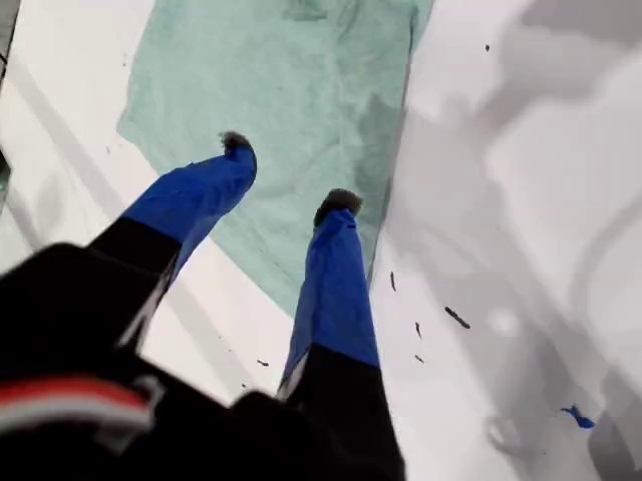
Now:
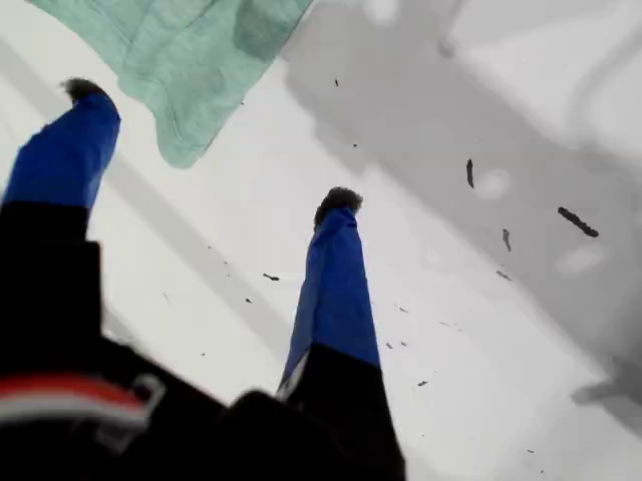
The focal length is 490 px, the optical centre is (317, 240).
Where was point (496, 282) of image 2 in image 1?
[414, 363]
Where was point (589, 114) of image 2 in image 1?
[456, 249]
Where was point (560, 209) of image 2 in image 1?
[446, 308]
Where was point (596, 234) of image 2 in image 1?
[468, 327]
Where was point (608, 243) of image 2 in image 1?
[477, 333]
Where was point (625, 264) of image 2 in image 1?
[488, 348]
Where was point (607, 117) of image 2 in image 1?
[465, 251]
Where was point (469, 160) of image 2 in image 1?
[394, 274]
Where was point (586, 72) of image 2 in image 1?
[452, 225]
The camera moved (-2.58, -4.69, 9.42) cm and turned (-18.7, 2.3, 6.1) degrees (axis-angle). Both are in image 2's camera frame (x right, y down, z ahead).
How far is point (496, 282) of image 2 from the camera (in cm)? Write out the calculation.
Match in image 1: (414, 363)
Lens distortion: small
Without the rotation = (414, 363) rotated by (18.7, -2.3, -6.1) degrees = (395, 191)
Shift in x = 395 - 496 = -101 px
Pixels from centre = 395 - 317 = 78 px
Depth = (focal length * move right - pixels from centre * move ahead) / shift = (490 * (-2.58) - 78 * 9.42) / (-101) = (-1264.2 - 734.76) / (-101) = -1998.96 / (-101) = 19.8 cm
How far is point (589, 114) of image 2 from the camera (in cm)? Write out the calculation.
Match in image 1: (456, 249)
Lens distortion: small
Without the rotation = (456, 249) rotated by (18.7, -2.3, -6.1) degrees = (433, 70)
Shift in x = 433 - 589 = -156 px
Pixels from centre = 433 - 317 = 116 px
Depth = (focal length * move right - pixels from centre * move ahead) / shift = (490 * (-2.58) - 116 * 9.42) / (-156) = (-1264.2 - 1092.72) / (-156) = -2356.92 / (-156) = 15.1 cm
